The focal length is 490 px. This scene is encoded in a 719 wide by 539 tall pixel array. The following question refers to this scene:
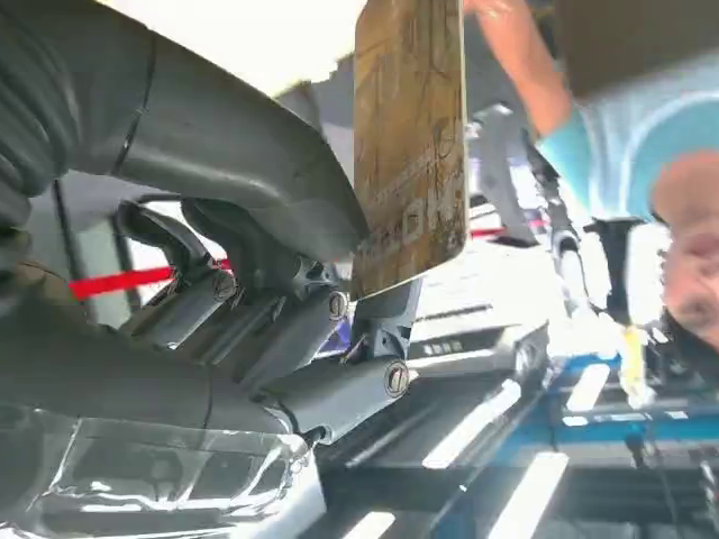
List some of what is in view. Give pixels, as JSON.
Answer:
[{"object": "card", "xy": [410, 135]}]

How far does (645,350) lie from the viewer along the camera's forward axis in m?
1.864

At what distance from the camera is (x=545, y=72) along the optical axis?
0.726 meters

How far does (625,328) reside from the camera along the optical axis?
1.834m

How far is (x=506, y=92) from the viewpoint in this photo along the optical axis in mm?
3124

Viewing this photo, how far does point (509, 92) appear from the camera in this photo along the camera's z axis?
3.138 meters

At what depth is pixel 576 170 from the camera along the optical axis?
2.571 ft

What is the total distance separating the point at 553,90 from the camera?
73.2cm
